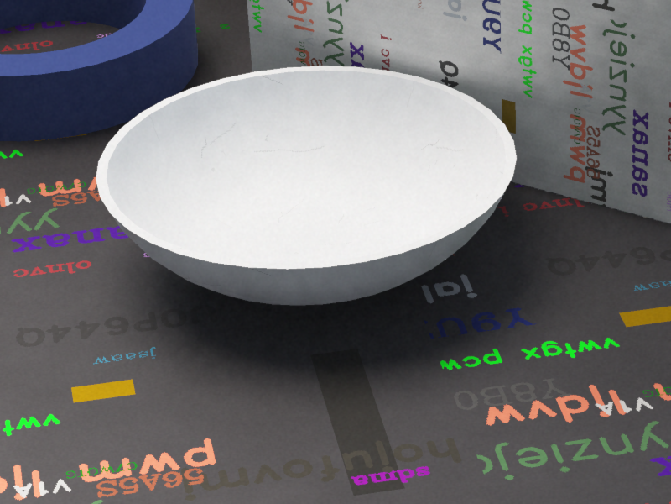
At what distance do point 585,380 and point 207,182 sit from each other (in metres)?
0.149

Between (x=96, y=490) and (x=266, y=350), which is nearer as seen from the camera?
(x=96, y=490)

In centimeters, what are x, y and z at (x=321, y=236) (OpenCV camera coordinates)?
(-0.4, -0.5, 73.6)

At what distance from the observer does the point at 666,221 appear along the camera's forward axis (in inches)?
29.11

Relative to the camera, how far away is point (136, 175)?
29.05 inches

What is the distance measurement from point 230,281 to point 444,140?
0.105 metres

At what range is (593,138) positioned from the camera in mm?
740

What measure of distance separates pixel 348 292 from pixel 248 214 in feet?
0.249

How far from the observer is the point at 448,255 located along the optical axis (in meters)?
0.694

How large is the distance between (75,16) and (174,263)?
8.77 inches

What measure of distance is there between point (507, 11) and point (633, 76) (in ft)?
0.145

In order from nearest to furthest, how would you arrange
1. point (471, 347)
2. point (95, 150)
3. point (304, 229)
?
point (471, 347) → point (304, 229) → point (95, 150)

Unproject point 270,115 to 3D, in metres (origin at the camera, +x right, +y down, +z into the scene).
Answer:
(-0.020, -0.043, 0.770)

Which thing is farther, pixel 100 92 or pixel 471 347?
pixel 100 92

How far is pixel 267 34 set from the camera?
2.604 feet

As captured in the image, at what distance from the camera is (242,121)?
0.768 m

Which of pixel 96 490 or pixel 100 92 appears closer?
pixel 96 490

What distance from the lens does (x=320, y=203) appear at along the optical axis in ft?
2.470

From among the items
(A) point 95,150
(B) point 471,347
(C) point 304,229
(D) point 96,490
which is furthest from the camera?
(A) point 95,150

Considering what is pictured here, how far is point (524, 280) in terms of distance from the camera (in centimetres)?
71.6

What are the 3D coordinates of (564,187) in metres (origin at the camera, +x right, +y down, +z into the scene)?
(0.071, -0.020, 0.755)

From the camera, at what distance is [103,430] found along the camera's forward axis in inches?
25.99

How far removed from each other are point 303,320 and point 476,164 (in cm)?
7.7
